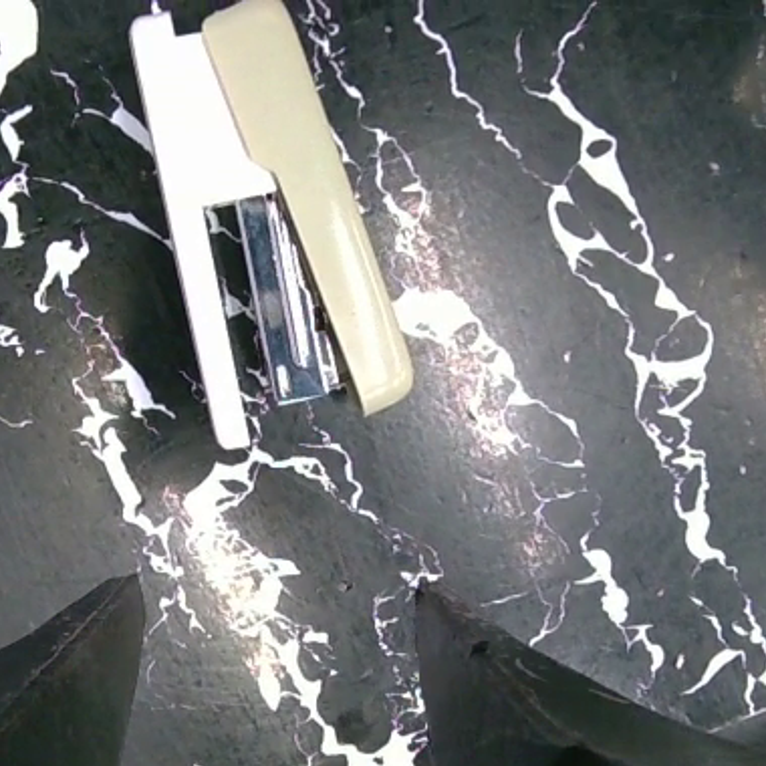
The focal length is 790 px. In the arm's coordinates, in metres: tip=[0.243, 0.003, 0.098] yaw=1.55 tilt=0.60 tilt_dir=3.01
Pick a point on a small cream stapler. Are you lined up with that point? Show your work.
Small cream stapler: pixel (238, 130)
Where the gripper would land if lowered straight down: (257, 476)
Offset right in the image ≈ -0.006 m
Offset up in the image ≈ 0.090 m
Image right, in the arm's axes = (cos(yaw), sin(yaw)) = (cos(1.55), sin(1.55)) = (0.021, 1.000)
Image up, in the arm's axes = (-sin(yaw), cos(yaw)) = (-1.000, 0.021)
Move = offset right × image right + offset up × image up = -0.006 × (0.021, 1.000) + 0.090 × (-1.000, 0.021) = (-0.090, -0.004) m
Goal = tip + move = (0.243, 0.003) + (-0.090, -0.004) = (0.153, -0.001) m
Length of the move = √((-0.090)² + (-0.004)²) = 0.090 m
Lined up (within 0.02 m)? 0.090 ≥ 0.02, so no
